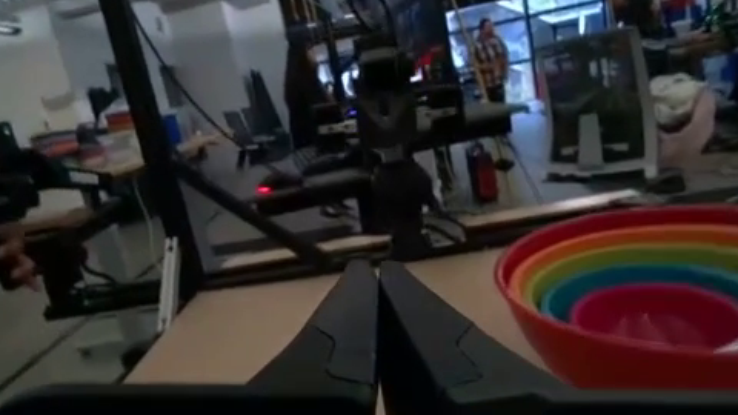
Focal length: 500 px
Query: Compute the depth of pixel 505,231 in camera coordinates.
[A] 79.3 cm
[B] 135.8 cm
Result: A
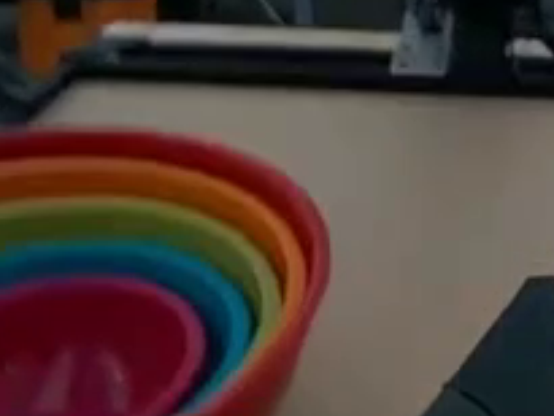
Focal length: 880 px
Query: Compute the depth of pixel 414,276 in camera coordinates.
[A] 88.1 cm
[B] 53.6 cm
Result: B
